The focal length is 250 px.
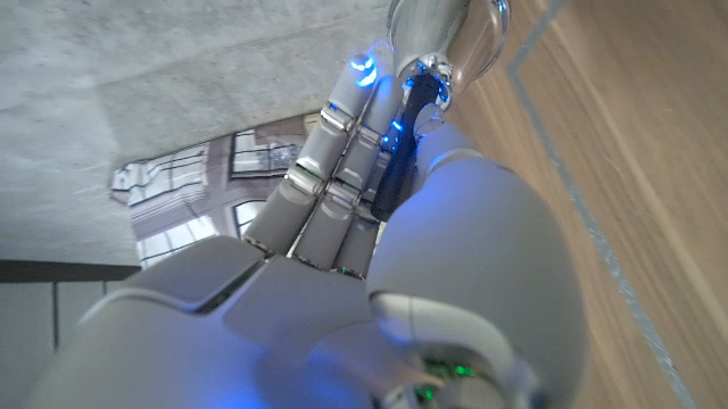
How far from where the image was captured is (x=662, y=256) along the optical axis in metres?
0.279

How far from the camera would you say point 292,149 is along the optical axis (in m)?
0.625

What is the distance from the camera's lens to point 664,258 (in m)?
0.277

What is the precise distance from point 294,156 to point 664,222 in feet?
2.037

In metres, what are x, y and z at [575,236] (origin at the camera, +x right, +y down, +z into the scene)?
(0.313, 0.033, 0.383)

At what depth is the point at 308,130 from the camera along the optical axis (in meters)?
0.653

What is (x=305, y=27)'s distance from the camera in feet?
1.604

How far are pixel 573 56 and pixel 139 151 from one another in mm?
891

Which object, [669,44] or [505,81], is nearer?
[669,44]

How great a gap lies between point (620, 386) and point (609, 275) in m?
0.170

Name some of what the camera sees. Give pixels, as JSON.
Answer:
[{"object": "silver handbell", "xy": [447, 27]}]

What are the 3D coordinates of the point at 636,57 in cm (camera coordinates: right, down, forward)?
(26.9, -14.5, 25.4)

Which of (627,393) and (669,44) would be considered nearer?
(669,44)

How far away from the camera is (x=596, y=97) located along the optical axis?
299 mm

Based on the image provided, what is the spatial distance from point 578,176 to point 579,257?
118 millimetres

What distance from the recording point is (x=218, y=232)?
55.9 cm

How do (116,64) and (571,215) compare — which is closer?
(571,215)

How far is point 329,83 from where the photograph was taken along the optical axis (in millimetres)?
632
